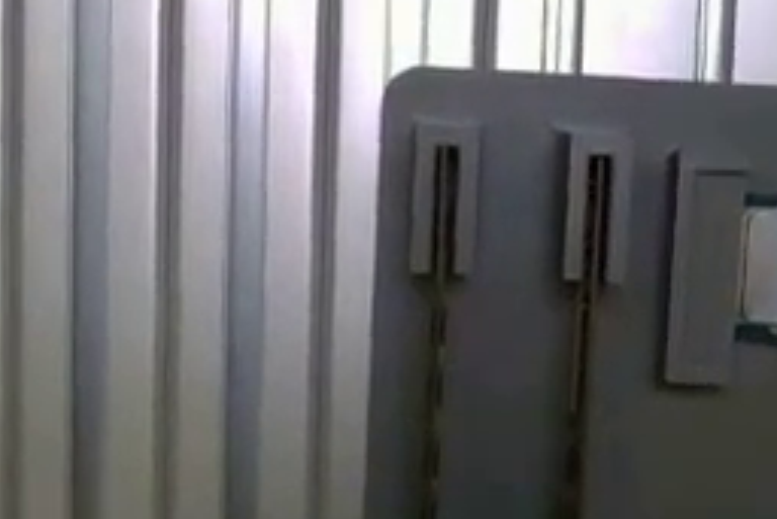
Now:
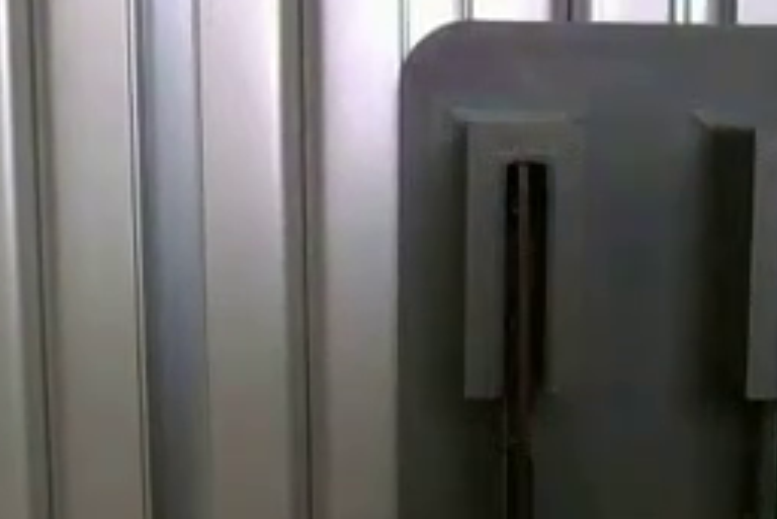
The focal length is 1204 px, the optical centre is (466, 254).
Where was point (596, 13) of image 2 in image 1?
[499, 65]
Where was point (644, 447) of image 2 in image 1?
[514, 315]
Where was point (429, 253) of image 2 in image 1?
[395, 197]
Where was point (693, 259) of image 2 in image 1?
[546, 207]
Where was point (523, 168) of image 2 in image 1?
[445, 149]
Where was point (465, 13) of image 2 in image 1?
[422, 61]
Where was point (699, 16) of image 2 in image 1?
[557, 69]
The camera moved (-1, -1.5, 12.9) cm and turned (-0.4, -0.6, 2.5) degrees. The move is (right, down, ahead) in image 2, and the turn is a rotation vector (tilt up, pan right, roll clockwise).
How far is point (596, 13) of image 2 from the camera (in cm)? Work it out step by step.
Same point in image 1: (499, 65)
Lens distortion: small
Corrected for the turn = (499, 65) rotated by (0.4, 0.6, -2.5) degrees = (503, 55)
Parallax in x = 503 - 596 = -93 px
Pixels from centre = 503 - 466 = 37 px
Depth = (focal length * move right - pixels from centre * move ahead) / parallax = (1204 * (-1) - 37 * 12.9) / (-93) = (-1204 - 477.3) / (-93) = -1681.3 / (-93) = 18.1 cm
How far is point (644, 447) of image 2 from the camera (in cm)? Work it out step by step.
Same point in image 1: (514, 315)
Lens distortion: small
Corrected for the turn = (514, 315) rotated by (0.4, 0.6, -2.5) degrees = (529, 304)
Parallax in y = 304 - 447 = -143 px
Pixels from centre = 304 - 254 = 50 px
Depth = (focal length * move down - pixels from centre * move ahead) / parallax = (1204 * (-1.5) - 50 * 12.9) / (-143) = (-1806 - 645) / (-143) = -2451 / (-143) = 17.1 cm
